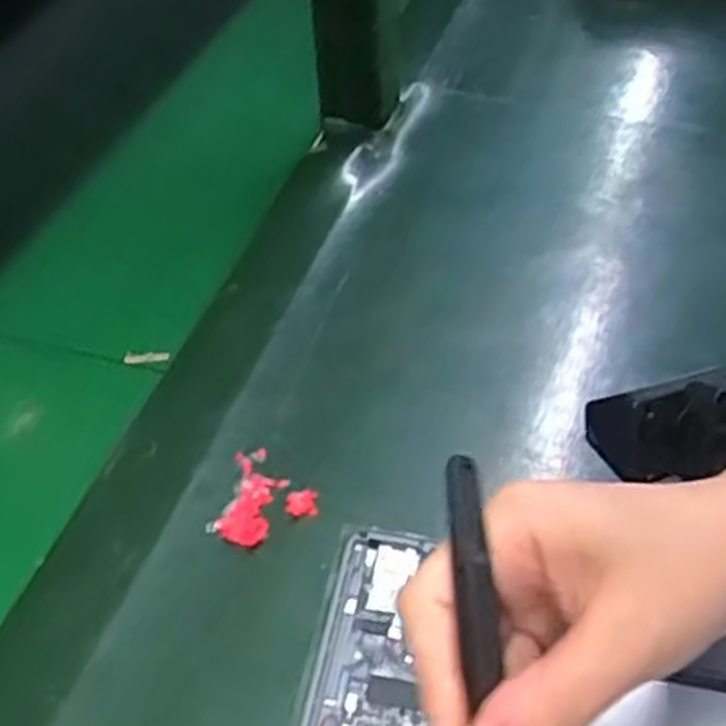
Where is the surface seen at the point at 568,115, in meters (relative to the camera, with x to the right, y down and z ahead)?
(0.141, -0.170, 0.642)

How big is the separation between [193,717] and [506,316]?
258mm

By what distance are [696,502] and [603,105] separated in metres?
0.439

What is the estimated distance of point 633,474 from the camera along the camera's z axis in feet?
1.127

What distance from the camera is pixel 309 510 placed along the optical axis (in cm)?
41.6

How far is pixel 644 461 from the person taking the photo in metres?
0.336

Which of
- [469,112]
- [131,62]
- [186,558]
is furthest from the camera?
[131,62]

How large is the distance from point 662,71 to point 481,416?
0.355 m

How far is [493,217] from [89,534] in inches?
11.35

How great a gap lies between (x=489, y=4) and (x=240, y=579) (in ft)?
1.729

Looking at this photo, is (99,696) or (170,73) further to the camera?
(170,73)

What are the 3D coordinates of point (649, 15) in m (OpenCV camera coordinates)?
(0.228, -0.276, 0.739)

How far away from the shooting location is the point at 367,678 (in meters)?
0.350

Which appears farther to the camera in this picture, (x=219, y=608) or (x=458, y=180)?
(x=458, y=180)

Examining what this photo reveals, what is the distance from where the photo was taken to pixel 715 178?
1.870 feet

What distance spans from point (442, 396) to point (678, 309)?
0.138 metres

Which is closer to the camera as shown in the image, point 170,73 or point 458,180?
point 458,180

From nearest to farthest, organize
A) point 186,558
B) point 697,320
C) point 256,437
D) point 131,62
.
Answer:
point 186,558 → point 256,437 → point 697,320 → point 131,62

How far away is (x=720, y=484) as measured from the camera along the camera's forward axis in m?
0.279

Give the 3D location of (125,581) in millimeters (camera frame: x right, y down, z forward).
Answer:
(-96, 88, 389)

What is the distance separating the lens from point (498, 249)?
0.535 m

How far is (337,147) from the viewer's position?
599 millimetres

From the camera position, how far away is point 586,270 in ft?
1.708
